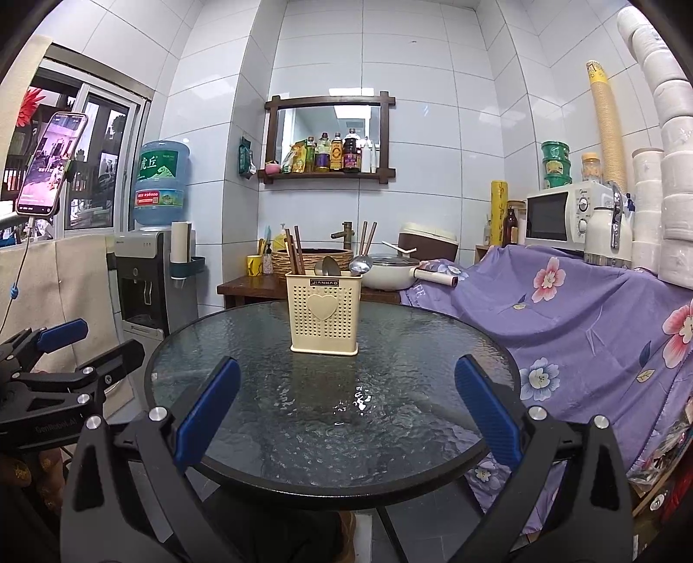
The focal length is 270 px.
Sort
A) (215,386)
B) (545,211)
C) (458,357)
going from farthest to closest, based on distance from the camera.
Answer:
(545,211), (458,357), (215,386)

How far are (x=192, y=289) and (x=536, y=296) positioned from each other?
1456 millimetres

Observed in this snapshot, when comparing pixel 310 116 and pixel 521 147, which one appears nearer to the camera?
pixel 521 147

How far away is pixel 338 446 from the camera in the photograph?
0.266 metres

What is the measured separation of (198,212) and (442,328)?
1.165 meters

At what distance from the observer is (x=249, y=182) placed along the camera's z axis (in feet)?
4.409

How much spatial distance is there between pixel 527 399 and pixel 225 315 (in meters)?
0.890

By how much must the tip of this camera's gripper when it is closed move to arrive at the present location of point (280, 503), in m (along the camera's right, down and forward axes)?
(-0.067, 0.184, 0.059)

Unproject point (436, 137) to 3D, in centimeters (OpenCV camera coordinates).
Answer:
(53.6, -84.5, 135.1)

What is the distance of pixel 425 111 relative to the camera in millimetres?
1324

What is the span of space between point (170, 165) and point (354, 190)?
98.2 centimetres

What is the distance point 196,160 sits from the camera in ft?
3.533

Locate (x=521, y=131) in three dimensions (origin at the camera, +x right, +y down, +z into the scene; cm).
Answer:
(97.0, -82.5, 106.2)

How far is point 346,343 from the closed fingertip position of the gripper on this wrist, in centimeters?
39.2

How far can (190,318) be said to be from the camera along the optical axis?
1.144m

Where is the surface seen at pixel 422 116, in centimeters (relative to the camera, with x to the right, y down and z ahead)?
(45.7, -98.0, 133.4)

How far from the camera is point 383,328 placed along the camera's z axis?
674 millimetres

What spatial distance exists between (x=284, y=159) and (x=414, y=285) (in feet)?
3.291

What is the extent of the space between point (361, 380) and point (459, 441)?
200 millimetres

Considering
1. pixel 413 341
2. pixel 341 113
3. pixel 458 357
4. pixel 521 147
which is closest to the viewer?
pixel 458 357

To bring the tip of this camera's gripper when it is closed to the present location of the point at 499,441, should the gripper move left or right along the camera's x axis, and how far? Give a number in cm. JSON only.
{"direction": "right", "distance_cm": 5.3}

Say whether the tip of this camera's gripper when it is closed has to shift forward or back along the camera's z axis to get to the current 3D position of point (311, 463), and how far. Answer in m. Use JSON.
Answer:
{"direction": "forward", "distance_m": 0.107}

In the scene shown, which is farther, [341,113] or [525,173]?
[341,113]

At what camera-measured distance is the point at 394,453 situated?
253 millimetres

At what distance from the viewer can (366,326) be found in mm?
688

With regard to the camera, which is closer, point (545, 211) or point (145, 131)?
point (545, 211)

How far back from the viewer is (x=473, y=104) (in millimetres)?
1278
